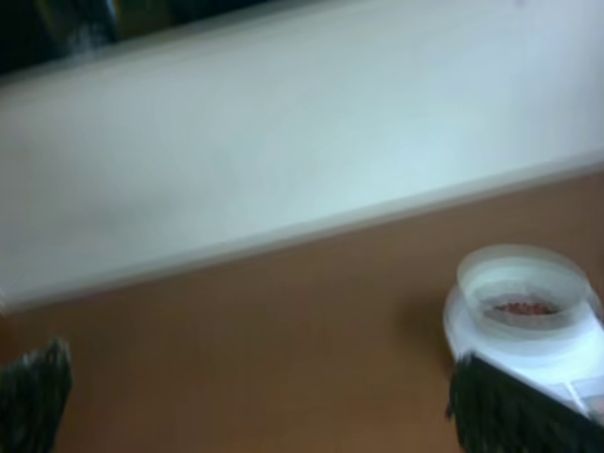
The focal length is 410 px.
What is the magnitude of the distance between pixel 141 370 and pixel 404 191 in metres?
0.554

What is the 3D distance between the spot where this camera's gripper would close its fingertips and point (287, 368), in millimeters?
448

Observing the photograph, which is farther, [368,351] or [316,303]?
[316,303]

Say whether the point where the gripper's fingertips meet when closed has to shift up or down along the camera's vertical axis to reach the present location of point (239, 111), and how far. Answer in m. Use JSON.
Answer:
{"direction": "up", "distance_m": 0.228}

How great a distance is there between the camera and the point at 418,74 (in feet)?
2.310

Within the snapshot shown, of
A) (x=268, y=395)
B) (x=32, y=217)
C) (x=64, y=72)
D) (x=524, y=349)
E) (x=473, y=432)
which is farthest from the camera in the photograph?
(x=32, y=217)

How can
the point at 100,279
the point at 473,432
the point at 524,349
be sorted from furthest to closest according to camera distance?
the point at 100,279
the point at 524,349
the point at 473,432

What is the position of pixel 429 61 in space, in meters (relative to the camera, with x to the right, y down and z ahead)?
(0.210, -0.275, 0.697)

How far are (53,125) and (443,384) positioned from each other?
2.257 feet

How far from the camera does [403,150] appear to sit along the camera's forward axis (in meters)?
0.761

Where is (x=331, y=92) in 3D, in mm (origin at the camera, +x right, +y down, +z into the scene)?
(48, -226, 694)

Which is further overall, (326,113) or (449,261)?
(326,113)

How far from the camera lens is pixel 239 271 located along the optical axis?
726 millimetres

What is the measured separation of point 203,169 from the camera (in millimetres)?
718

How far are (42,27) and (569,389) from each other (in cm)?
85.4

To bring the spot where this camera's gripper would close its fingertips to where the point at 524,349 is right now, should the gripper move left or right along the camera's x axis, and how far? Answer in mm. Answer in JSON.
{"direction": "right", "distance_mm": 228}

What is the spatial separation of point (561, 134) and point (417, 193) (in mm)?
282

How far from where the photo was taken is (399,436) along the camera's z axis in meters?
0.418

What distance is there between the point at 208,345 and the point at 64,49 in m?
0.533

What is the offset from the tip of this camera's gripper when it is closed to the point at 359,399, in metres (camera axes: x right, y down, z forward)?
(0.072, 0.160, 0.368)

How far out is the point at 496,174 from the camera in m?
0.812

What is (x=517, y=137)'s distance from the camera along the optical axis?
784mm

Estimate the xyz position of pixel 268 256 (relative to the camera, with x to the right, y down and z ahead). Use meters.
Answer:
(-0.063, 0.055, 0.755)

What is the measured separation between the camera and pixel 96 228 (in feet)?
2.410

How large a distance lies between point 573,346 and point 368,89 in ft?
1.552

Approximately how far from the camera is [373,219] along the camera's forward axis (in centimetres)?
80.2
